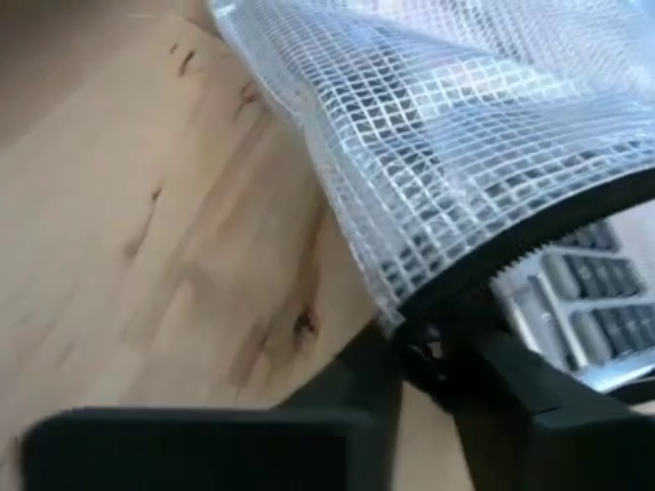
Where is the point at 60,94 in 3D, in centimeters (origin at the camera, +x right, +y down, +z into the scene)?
(-6.8, -3.9, 12.0)

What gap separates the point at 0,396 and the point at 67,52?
9.2 cm

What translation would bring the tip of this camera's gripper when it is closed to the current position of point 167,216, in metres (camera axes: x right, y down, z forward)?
(-0.061, -0.028, 0.008)

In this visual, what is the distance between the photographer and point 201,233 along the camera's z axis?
0.12 m

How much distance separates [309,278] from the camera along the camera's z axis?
4.94 inches

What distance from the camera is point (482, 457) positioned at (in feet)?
0.21

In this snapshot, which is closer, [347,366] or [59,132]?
[347,366]

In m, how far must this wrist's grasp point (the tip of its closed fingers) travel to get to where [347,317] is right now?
0.02

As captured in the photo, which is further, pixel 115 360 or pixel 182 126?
pixel 182 126

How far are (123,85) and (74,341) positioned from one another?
75 millimetres

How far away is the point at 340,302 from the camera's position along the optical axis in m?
0.13

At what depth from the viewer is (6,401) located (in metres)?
0.08

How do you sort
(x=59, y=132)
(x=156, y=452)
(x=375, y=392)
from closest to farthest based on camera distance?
(x=156, y=452) < (x=375, y=392) < (x=59, y=132)

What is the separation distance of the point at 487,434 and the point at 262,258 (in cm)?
7.7

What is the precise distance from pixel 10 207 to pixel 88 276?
0.02 m

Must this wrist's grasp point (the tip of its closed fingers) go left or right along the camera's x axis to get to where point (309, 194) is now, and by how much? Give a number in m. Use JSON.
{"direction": "left", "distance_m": 0.026}

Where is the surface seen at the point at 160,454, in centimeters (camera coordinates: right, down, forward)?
(-1.3, 1.7, 3.6)

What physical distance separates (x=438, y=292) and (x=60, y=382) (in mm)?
73

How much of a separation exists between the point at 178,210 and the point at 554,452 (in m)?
0.10

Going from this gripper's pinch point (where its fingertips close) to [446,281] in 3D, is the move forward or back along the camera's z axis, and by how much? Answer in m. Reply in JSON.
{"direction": "back", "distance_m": 0.030}

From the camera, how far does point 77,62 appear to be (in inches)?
5.02

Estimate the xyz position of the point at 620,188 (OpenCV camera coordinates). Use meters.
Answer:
(0.054, -0.011, 0.077)

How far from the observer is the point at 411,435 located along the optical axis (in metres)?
0.11

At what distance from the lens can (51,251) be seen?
0.10 m

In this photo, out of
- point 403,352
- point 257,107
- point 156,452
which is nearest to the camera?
point 156,452

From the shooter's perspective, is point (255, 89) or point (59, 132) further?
point (255, 89)

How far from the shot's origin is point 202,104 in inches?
5.54
